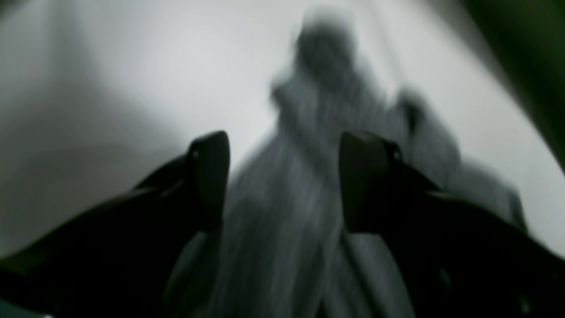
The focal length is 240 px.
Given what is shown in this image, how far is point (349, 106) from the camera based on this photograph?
226 millimetres

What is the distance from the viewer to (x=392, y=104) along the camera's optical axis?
0.251 metres

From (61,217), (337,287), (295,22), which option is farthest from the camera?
(295,22)

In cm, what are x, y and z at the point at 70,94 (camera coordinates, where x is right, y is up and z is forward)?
(-12.9, 4.0, 14.1)

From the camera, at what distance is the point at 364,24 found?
26.9 centimetres

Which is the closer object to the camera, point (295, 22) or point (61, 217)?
point (61, 217)

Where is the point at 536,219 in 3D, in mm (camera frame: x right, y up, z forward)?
(329, -77, 311)

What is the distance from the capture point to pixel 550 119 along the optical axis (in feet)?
1.339

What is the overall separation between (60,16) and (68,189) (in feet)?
0.375

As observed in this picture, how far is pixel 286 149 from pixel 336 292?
0.361 feet

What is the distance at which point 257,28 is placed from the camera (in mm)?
209

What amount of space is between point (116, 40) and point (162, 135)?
0.074 m

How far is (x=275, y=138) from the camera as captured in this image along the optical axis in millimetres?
186

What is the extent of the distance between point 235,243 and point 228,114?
91 millimetres

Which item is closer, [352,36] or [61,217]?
[61,217]

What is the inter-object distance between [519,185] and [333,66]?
0.993 ft

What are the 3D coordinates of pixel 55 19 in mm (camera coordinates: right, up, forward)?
(-148, 91, 149)

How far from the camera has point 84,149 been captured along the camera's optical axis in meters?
0.136

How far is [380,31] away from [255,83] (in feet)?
0.587

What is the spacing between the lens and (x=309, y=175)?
0.619 ft

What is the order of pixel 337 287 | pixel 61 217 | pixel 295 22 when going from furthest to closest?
pixel 295 22, pixel 337 287, pixel 61 217

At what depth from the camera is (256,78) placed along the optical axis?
0.195 metres

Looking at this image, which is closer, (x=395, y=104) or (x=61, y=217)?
(x=61, y=217)
